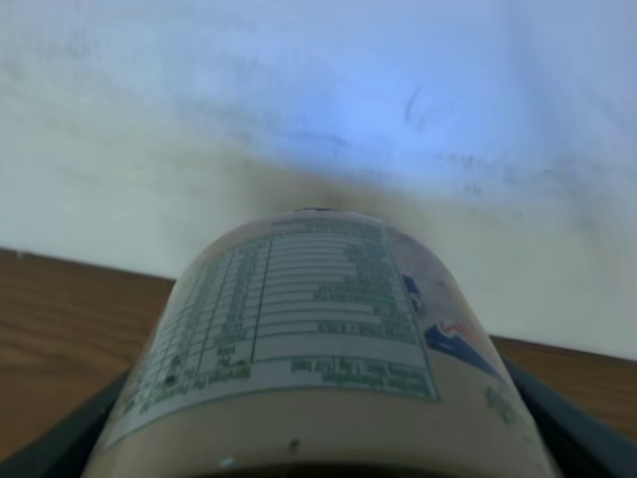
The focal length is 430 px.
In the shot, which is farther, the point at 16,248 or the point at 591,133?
the point at 16,248

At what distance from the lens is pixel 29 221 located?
244mm

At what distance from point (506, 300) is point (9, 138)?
0.920 ft

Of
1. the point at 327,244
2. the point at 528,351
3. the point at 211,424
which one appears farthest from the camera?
the point at 528,351

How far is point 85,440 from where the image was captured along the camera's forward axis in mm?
60

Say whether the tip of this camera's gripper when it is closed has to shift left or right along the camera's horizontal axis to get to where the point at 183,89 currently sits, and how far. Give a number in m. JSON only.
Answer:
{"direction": "left", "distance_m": 0.051}

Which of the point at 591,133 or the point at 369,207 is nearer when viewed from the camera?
the point at 591,133

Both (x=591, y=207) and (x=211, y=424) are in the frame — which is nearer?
(x=211, y=424)

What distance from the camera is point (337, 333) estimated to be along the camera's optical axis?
0.062 meters

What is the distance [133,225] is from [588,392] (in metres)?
0.323

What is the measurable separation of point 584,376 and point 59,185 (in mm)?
363

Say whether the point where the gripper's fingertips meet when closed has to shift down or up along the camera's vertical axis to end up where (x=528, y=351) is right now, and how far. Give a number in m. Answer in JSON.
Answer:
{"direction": "down", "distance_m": 0.047}

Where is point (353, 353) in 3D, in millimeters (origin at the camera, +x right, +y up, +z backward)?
(5, -16, -60)

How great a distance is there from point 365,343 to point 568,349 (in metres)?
0.325

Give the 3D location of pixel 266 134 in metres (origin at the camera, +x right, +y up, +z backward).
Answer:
(-0.023, 0.045, -0.184)

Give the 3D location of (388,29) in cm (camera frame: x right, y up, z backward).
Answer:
(2.4, 7.1, -14.6)

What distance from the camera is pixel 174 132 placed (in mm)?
186

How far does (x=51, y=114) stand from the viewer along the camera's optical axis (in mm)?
184

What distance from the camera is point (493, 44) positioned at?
0.148 m

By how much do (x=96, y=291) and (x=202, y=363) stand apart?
245 mm

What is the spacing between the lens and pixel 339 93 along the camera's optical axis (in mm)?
166

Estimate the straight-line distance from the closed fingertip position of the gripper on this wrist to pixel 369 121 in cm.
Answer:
11.7

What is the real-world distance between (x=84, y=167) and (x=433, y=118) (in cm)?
16.5

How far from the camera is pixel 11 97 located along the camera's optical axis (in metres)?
0.179

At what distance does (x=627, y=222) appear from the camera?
0.207 m

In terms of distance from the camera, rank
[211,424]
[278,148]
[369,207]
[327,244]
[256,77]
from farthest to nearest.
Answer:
[369,207]
[278,148]
[256,77]
[327,244]
[211,424]

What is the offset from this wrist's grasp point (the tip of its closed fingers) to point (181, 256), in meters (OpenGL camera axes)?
(-0.079, 0.024, -0.160)
